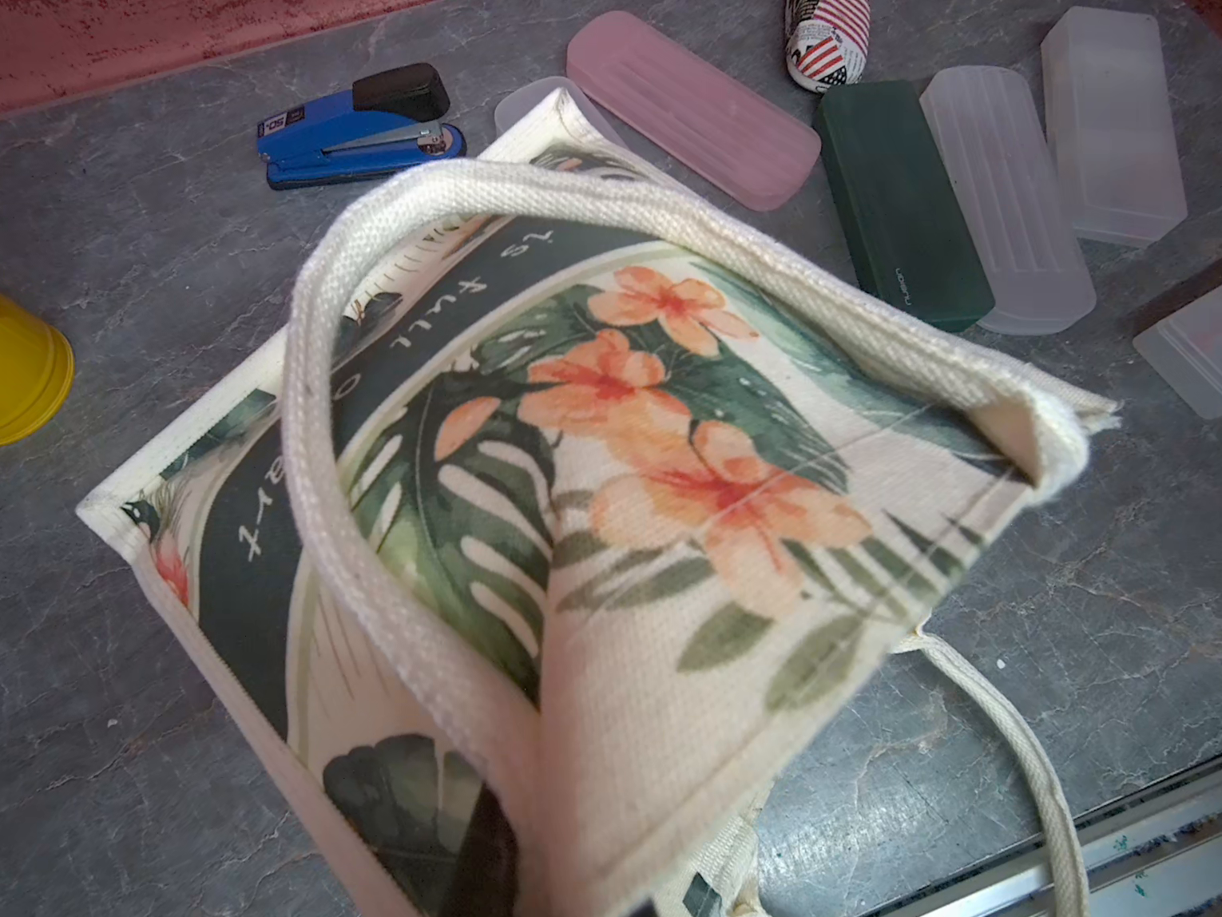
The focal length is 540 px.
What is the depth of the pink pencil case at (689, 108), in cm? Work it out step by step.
Real size ~ 8.0 cm
Endpoints: (663, 147), (717, 68)
Size in the image = sqrt((717 - 663)**2 + (147 - 68)**2) = 96 px
Depth = focal length * real size / size in the image = 540 * 8.0 / 96 = 45.0 cm
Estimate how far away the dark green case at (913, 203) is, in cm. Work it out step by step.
Real size ~ 8.0 cm
Endpoints: (843, 229), (952, 189)
Size in the image = sqrt((952 - 843)**2 + (229 - 189)**2) = 116 px
Depth = focal length * real size / size in the image = 540 * 8.0 / 116 = 37.2 cm
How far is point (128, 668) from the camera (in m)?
0.322
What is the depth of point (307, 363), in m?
0.137
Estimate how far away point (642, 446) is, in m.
0.103
